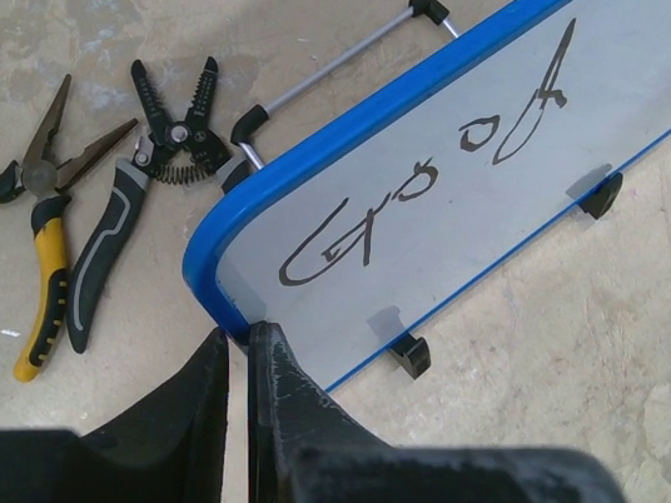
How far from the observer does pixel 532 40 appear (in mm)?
121

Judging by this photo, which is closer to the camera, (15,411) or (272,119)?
(15,411)

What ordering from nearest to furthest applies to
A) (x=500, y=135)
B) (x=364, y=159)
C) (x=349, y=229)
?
(x=364, y=159)
(x=349, y=229)
(x=500, y=135)

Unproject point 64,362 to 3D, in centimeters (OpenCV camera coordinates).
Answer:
(-14.4, 5.9, 27.2)

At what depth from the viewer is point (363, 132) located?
0.102 meters

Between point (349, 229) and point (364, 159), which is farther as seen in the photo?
point (349, 229)

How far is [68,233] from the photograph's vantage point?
0.277 m

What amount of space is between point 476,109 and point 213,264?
72mm

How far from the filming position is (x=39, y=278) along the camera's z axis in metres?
0.272

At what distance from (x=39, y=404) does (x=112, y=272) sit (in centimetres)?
7.8

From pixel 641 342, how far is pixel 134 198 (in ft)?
1.045

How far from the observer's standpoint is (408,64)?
1.099 ft

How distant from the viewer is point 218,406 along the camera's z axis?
0.099 meters

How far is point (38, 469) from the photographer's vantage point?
1.22 inches

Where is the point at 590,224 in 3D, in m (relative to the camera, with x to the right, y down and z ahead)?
(0.158, -0.017, 0.355)

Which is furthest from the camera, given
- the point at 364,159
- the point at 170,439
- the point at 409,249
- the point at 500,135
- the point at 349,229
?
the point at 409,249

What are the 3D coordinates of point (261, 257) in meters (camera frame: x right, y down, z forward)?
(-0.016, 0.001, 0.112)

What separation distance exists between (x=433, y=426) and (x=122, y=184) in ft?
0.728

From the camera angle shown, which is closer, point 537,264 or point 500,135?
point 500,135

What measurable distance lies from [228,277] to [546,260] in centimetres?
28.0

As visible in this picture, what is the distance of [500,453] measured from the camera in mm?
36

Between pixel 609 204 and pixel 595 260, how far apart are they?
0.117ft

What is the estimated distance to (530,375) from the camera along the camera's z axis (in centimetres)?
33.5
